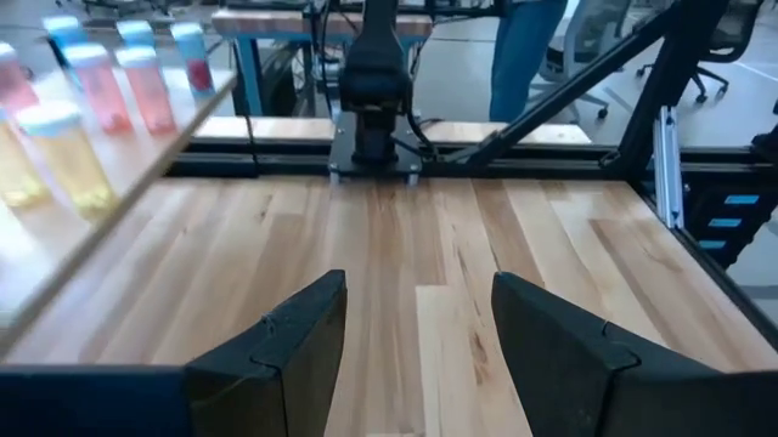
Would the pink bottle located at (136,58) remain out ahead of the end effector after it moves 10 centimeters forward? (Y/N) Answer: Y
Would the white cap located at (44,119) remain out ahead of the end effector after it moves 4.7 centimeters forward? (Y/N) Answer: Y
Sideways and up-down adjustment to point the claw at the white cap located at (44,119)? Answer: left 19 centimeters and up 4 centimeters
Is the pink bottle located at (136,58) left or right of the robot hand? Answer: left
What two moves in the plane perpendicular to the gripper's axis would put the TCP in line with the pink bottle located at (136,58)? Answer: left 20 centimeters and up 7 centimeters
